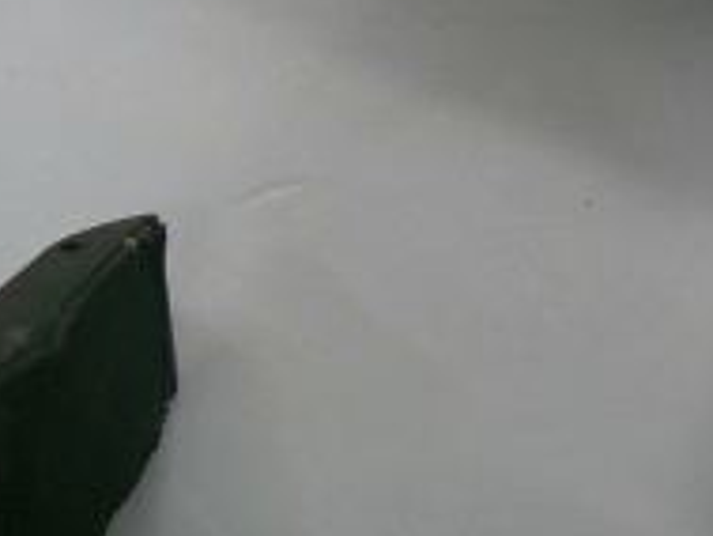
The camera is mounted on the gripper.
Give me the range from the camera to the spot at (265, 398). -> 10.5 cm
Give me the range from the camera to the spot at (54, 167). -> 12.0 cm
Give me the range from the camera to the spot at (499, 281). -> 10.8 cm
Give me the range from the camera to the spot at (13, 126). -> 12.4 cm
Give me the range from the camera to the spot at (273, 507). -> 10.0 cm
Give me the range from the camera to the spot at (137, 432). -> 8.6 cm
